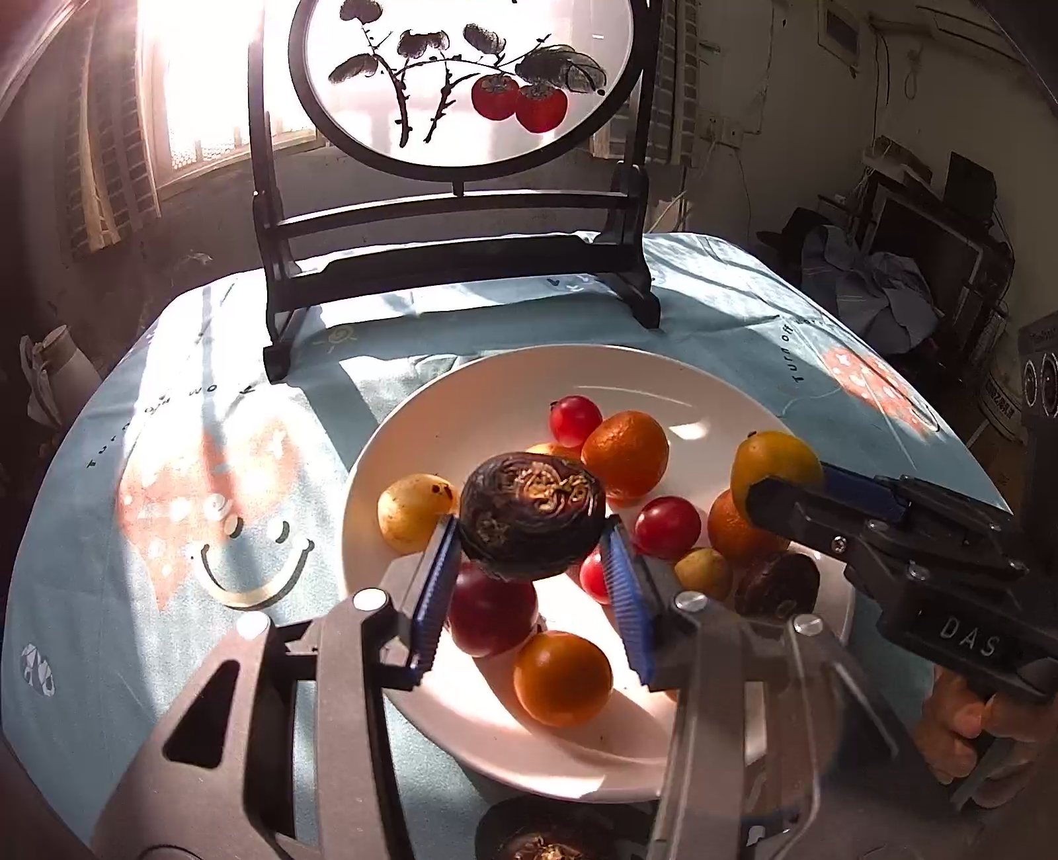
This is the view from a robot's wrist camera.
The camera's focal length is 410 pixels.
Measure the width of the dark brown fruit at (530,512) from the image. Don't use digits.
Four centimetres.
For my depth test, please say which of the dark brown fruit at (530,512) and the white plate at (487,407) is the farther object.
The white plate.
